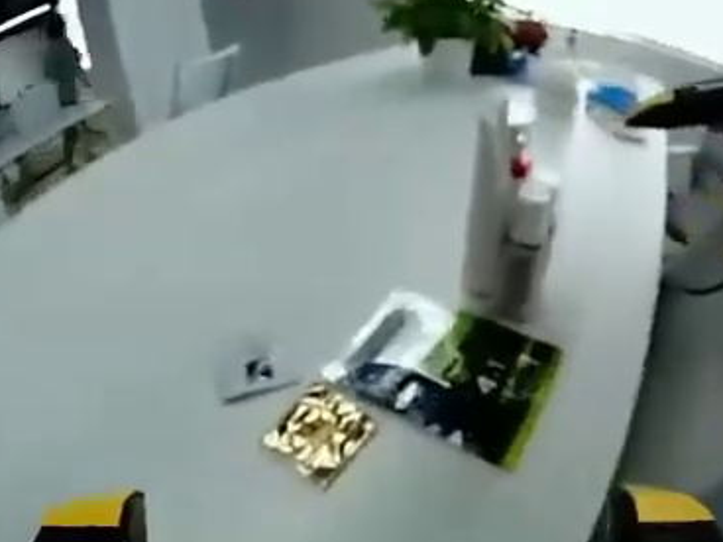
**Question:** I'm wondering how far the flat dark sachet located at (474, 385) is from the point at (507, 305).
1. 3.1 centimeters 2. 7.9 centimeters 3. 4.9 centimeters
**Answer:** 2.

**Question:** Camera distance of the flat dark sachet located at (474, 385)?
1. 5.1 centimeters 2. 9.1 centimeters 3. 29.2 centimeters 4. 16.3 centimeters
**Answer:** 3.

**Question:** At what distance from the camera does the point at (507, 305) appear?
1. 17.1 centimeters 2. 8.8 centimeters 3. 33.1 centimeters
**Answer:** 3.

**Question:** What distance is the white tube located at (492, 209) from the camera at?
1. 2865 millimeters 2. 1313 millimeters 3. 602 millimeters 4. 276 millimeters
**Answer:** 4.

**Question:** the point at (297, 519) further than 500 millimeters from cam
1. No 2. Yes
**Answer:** 1.

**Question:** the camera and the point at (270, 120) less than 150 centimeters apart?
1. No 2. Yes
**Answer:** 2.

